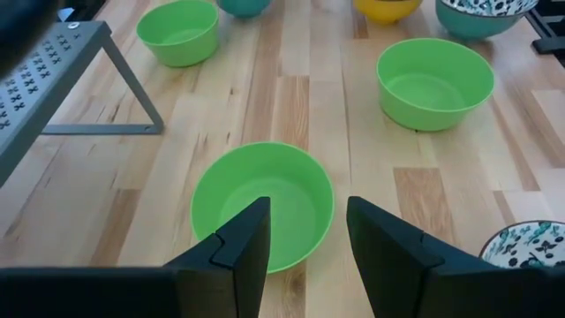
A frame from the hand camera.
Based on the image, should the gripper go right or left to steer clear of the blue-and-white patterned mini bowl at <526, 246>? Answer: left
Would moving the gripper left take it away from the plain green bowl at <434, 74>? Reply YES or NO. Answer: YES.
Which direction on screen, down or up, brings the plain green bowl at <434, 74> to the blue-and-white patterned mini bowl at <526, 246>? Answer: down
